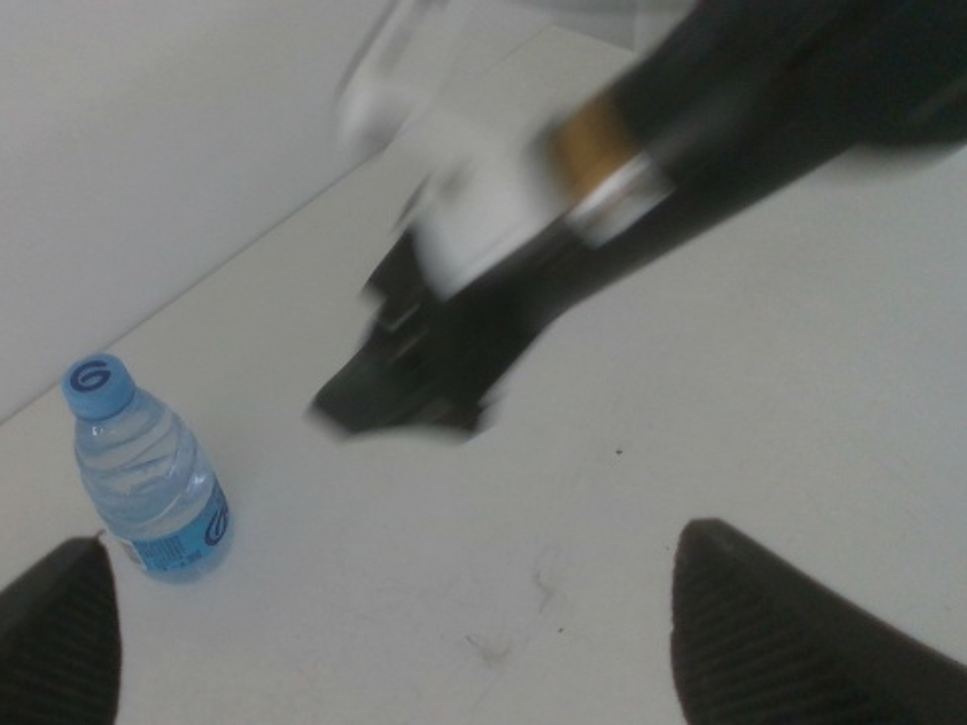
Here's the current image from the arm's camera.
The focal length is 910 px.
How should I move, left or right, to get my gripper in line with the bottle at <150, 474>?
left
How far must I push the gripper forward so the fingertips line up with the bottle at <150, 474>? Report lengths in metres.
0.319 m
